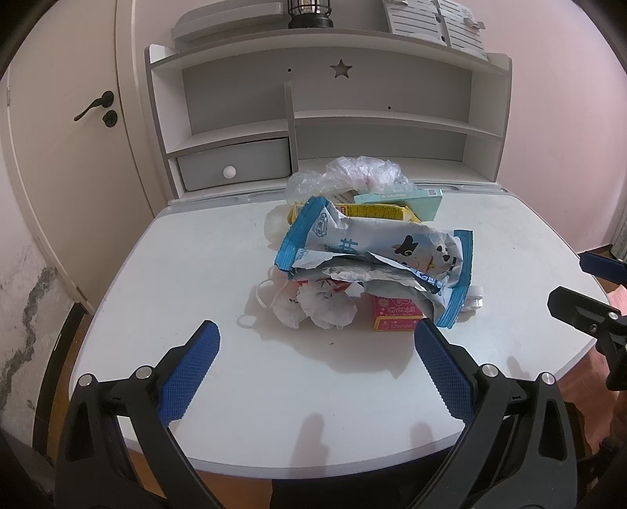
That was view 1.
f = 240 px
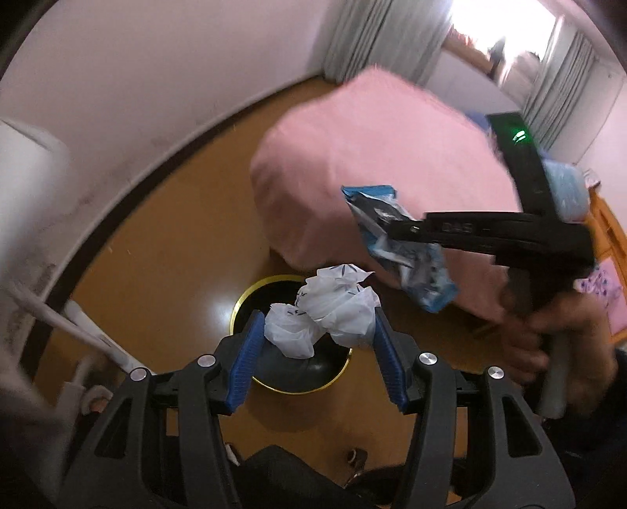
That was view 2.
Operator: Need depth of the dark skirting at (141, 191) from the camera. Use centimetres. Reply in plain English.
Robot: Looking through the camera, the dark skirting at (141, 191) is about 74.2 cm away.
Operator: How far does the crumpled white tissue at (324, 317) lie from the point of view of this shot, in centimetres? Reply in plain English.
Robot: The crumpled white tissue at (324, 317) is at a depth of 13.4 cm.
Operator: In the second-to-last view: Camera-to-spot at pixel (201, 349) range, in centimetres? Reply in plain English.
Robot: Along the camera's viewing axis, the spot at pixel (201, 349) is 8.7 cm out.
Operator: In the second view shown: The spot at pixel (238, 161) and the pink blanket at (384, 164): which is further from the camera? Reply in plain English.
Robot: Between the spot at pixel (238, 161) and the pink blanket at (384, 164), the more distant from the lens is the spot at pixel (238, 161).
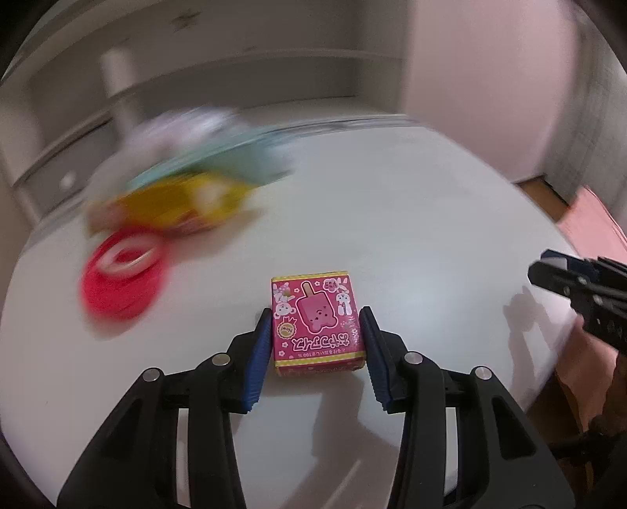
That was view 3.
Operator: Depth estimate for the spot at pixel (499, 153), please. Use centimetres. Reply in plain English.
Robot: The spot at pixel (499, 153) is at a depth of 100.2 cm.
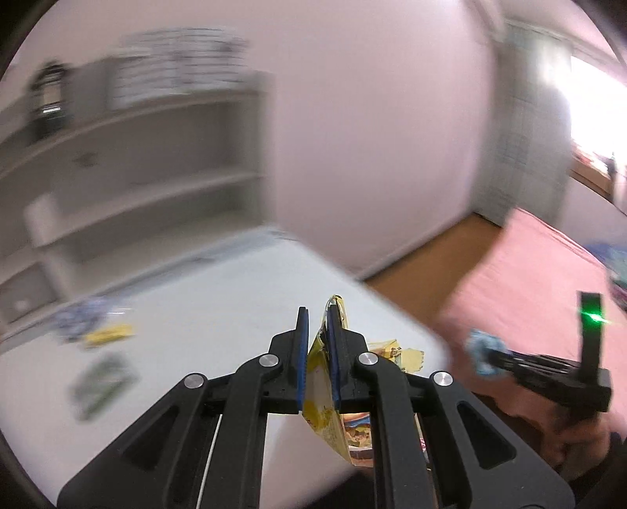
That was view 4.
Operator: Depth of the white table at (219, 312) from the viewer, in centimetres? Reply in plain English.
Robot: By my estimate, the white table at (219, 312) is 31.5 cm from the camera.
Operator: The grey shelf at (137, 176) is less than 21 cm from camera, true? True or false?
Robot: False.
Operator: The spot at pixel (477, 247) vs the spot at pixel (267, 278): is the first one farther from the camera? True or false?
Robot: True.
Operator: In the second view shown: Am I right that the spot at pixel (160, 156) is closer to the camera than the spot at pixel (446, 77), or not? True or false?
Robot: True.
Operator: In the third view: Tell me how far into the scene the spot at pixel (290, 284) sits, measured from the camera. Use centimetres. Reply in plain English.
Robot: The range from the camera to the spot at pixel (290, 284) is 12.2 cm.
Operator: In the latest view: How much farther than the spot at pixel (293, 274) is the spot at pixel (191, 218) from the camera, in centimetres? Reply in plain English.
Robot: From the viewpoint, the spot at pixel (191, 218) is farther than the spot at pixel (293, 274) by approximately 14.6 cm.
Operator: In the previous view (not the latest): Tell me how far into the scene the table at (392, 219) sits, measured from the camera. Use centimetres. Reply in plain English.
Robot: The estimated depth of the table at (392, 219) from the camera is 19.6 cm.
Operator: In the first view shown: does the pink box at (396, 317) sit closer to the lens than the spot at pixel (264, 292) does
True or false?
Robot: True.
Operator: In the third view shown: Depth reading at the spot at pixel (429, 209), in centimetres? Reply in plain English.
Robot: From the lens, the spot at pixel (429, 209) is about 20.7 cm away.
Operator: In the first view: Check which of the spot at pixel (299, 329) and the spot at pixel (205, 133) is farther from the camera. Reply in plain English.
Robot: Given the spot at pixel (299, 329) and the spot at pixel (205, 133), the farther one from the lens is the spot at pixel (205, 133).
